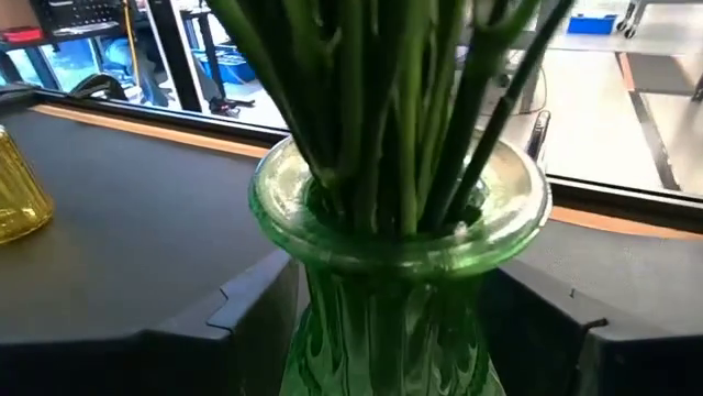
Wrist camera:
Suppose a robot labels objects in order along a horizontal pass, and the green vase located at (x=389, y=341) gets a later label than the yellow vase located at (x=25, y=201). Did it start at the right or left? Return JSON. Answer: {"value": "left"}
Facing the camera, which way do I nudge the green vase located at (x=389, y=341) so it gets nearer the yellow vase located at (x=25, y=201), my right or left? Return JSON. Answer: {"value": "right"}
With equal real widths, which would appear narrower in the image: the green vase located at (x=389, y=341) or the yellow vase located at (x=25, y=201)? Return JSON. Answer: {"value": "the yellow vase"}
